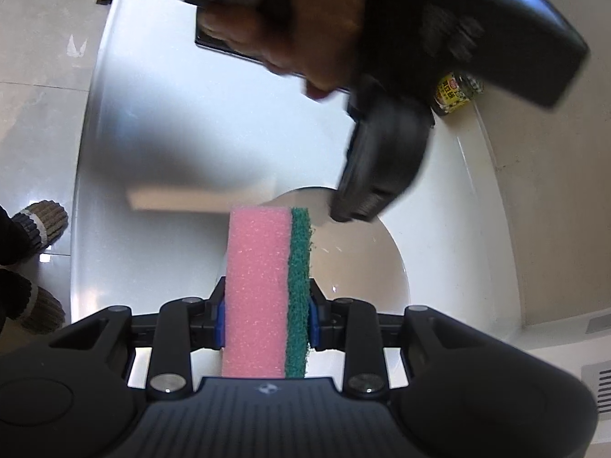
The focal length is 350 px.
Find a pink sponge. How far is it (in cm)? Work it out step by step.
Position in the image: (258, 248)
Edge pixels: (225, 291), (288, 293)
Apparent span = sqrt((288 - 225)**2 + (293 - 291)**2) = 63 px
Actual span ~ 2.1 cm
Distance from the camera = focal length * actual span / apparent span = 350 * 2.1 / 63 = 11.7 cm
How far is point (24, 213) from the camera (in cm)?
86.3
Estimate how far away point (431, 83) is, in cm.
10.7
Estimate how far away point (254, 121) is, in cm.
33.1
